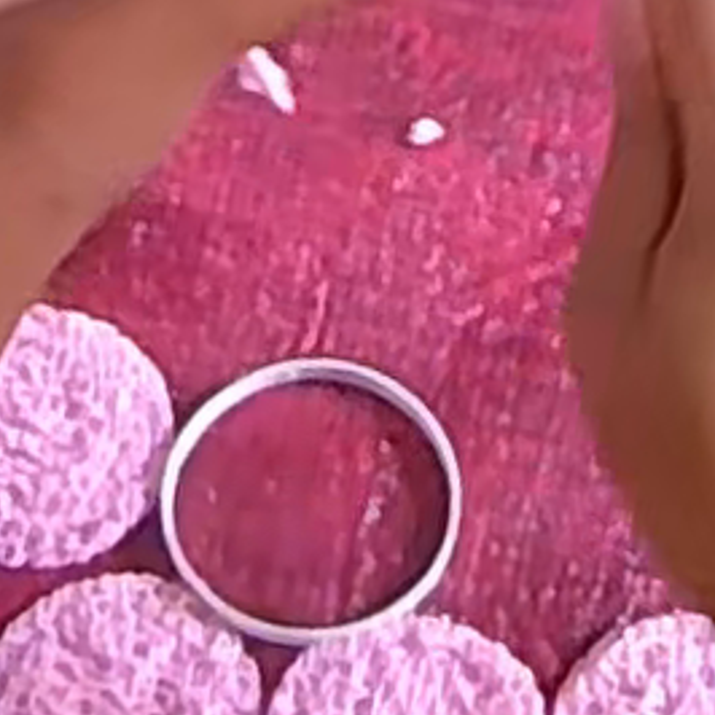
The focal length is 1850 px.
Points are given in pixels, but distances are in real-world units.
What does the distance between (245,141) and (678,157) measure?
27.5 centimetres

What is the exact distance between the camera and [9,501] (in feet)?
1.818

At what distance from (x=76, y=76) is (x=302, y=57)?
27.0 cm

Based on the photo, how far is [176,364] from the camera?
1.900 ft

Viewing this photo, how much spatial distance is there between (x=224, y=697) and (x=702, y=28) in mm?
272

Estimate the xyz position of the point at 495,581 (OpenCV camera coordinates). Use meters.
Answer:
(0.041, 0.067, 0.552)

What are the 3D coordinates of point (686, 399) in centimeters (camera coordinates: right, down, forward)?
(6.0, 0.8, 33.8)

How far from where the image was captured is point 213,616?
545mm

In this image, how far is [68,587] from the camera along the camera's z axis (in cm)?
54.7

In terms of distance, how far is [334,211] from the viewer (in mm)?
597

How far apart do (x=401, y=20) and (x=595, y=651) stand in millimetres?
220

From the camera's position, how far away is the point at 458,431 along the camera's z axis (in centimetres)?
57.4

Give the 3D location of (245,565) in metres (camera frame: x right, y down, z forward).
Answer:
(-0.034, 0.062, 0.553)

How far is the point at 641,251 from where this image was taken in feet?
1.140

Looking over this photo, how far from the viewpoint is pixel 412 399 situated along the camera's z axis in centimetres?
57.0

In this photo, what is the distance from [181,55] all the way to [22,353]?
23.4cm

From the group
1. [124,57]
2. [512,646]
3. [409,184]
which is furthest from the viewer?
[409,184]

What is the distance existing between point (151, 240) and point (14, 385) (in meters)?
0.064

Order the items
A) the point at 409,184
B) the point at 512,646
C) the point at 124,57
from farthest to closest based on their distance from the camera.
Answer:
the point at 409,184
the point at 512,646
the point at 124,57

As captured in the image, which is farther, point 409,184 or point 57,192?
point 409,184

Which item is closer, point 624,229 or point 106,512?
point 624,229

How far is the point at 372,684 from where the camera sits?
53.2 cm
